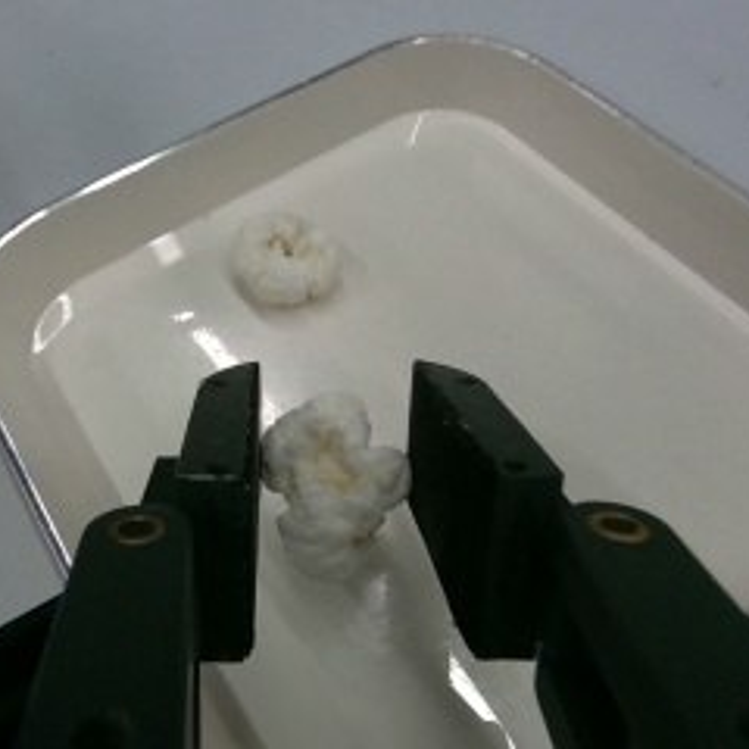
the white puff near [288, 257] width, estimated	2.2 cm
